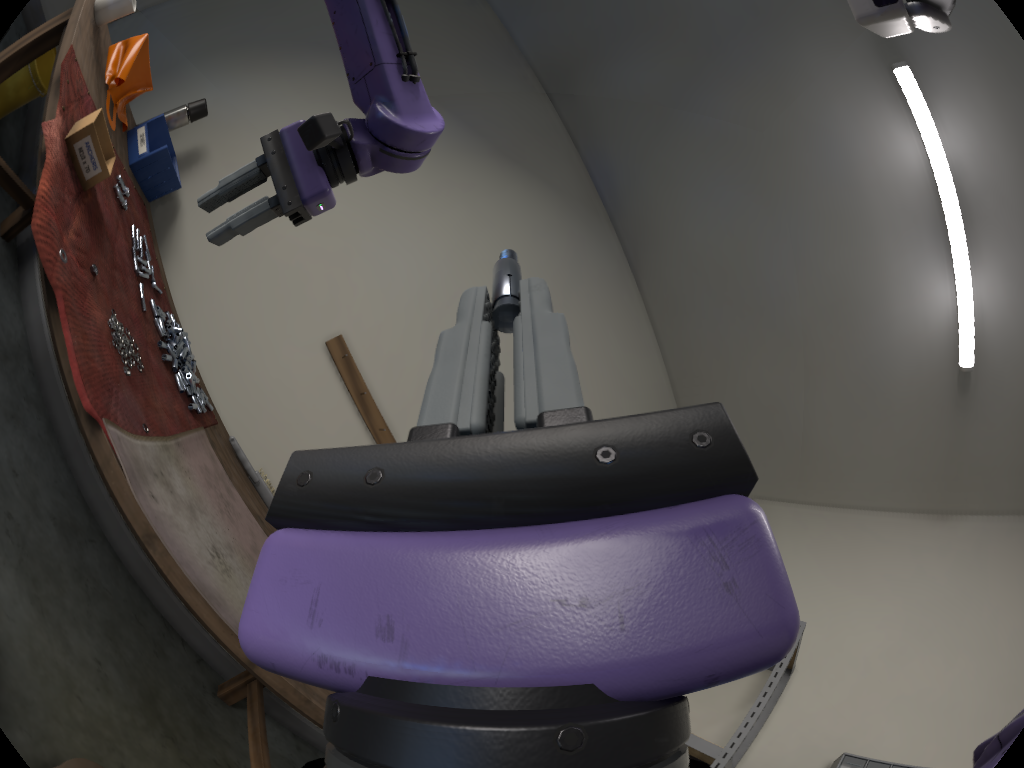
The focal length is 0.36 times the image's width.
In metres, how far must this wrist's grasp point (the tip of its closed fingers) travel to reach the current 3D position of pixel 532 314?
0.035

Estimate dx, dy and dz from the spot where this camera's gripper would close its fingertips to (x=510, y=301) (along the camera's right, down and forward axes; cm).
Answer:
(0.1, -0.3, -0.8)

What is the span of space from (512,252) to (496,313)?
2.53 inches

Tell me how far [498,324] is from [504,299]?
1.0 centimetres

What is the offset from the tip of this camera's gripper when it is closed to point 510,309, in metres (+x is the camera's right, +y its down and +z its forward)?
(0.001, 0.001, -0.008)

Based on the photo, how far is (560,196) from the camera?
1661 millimetres

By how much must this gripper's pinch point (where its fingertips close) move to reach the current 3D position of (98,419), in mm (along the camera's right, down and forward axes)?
(-444, 68, 68)

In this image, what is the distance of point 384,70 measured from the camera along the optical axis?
0.247 m

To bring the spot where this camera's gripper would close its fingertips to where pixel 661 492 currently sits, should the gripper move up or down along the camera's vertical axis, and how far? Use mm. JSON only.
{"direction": "down", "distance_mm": 47}

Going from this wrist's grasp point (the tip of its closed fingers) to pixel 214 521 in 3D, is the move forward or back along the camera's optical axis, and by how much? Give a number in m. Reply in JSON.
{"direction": "forward", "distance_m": 0.287}

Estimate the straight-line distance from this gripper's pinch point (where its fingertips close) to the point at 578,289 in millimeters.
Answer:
1622

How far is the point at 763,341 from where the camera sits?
1.511 metres

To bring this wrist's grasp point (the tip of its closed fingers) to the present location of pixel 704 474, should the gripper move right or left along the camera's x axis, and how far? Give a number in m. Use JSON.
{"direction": "right", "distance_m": 0.033}

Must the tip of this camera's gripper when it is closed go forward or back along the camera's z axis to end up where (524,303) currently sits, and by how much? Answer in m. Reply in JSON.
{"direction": "back", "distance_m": 0.025}

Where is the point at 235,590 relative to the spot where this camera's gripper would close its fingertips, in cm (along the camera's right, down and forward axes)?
(-38.7, 31.9, 21.2)

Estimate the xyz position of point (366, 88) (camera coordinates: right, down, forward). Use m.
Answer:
(-0.144, -0.292, 0.266)

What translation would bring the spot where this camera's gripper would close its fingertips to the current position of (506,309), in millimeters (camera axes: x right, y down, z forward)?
(-1, 1, -9)

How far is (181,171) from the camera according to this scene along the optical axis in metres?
0.749

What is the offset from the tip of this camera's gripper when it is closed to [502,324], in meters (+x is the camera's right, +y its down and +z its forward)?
(-0.003, 0.006, -0.004)
